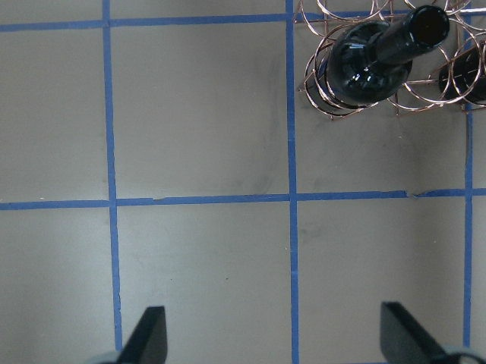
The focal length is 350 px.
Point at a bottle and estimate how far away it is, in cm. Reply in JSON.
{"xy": [368, 64], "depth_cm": 28.5}
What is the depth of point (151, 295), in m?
0.48
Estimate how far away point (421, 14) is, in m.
0.21
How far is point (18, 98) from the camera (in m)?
0.47
